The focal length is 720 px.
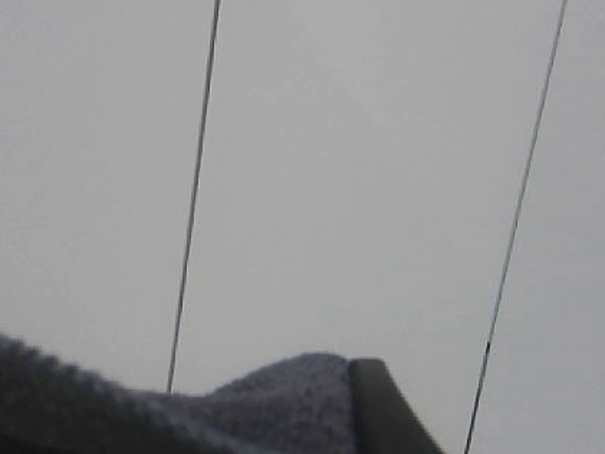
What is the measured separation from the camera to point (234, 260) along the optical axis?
845 mm

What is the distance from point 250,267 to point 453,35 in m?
0.34

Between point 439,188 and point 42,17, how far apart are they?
473 mm

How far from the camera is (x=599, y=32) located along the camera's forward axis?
2.314ft

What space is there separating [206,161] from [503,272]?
0.35 meters

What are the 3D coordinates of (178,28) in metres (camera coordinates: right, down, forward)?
(-0.132, -0.214, 0.785)

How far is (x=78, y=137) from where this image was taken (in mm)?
845

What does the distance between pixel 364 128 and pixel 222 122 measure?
0.521 ft

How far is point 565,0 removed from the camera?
70.6 centimetres

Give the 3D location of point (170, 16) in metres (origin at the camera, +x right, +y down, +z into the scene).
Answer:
(-0.141, -0.226, 0.783)

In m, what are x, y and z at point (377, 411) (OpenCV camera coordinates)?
(0.010, 0.025, 0.097)

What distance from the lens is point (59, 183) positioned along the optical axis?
0.87 m

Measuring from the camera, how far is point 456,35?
73.2 cm

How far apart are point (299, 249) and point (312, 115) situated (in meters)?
0.15

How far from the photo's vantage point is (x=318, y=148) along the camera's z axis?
2.585 ft

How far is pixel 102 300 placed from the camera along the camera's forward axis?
2.954 feet

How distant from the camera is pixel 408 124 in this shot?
2.502 ft

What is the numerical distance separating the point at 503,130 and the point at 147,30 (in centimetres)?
39.7
